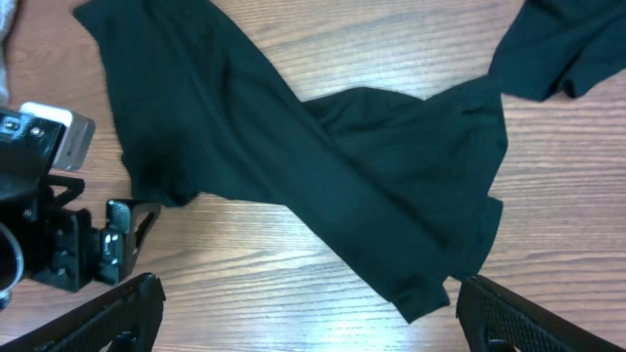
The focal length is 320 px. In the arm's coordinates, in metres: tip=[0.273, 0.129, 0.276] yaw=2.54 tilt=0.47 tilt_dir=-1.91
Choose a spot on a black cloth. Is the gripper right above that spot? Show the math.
Black cloth: pixel (377, 160)
Going straight down, the gripper lands at: (341, 209)
Gap right in the image ≈ 0.041 m
Gap up in the image ≈ 0.057 m
Image right, in the arm's axes = (cos(yaw), sin(yaw)) = (cos(2.54), sin(2.54)) = (-0.824, 0.566)
Image up, in the arm's axes = (-sin(yaw), cos(yaw)) = (-0.566, -0.824)
Move = gap right × image right + gap up × image up = 0.041 × (-0.824, 0.566) + 0.057 × (-0.566, -0.824) = (-0.066, -0.024) m
Target = tip + move = (0.273, 0.129) + (-0.066, -0.024) = (0.207, 0.105) m
Distance to move = √((-0.066)² + (-0.024)²) = 0.070 m
Lined up (within 0.02 m)? 0.070 ≥ 0.02, so no
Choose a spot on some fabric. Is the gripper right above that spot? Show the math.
Fabric: pixel (561, 48)
Going straight down, the gripper lands at: (341, 209)
Gap right in the image ≈ 0.238 m
Gap up in the image ≈ 0.179 m
Image right, in the arm's axes = (cos(yaw), sin(yaw)) = (cos(2.54), sin(2.54)) = (-0.824, 0.566)
Image up, in the arm's axes = (-sin(yaw), cos(yaw)) = (-0.566, -0.824)
Move = gap right × image right + gap up × image up = 0.238 × (-0.824, 0.566) + 0.179 × (-0.566, -0.824) = (-0.297, -0.013) m
Target = tip + move = (0.273, 0.129) + (-0.297, -0.013) = (-0.024, 0.116) m
Distance to move = √((-0.297)² + (-0.013)²) = 0.297 m
Lined up (within 0.02 m)? 0.297 ≥ 0.02, so no
